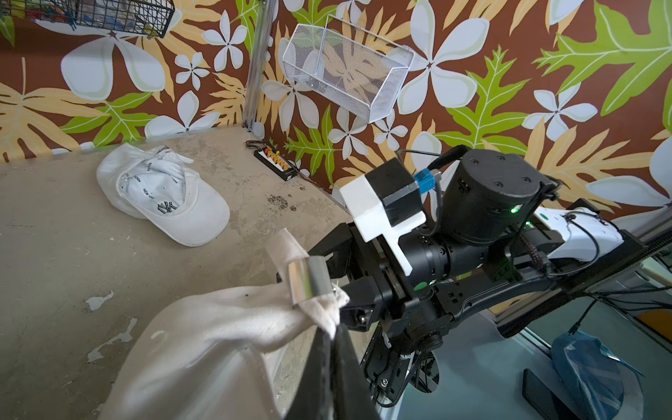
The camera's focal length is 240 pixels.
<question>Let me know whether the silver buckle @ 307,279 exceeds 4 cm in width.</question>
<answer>no</answer>
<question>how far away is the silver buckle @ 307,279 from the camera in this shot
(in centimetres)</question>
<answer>9.7 cm</answer>
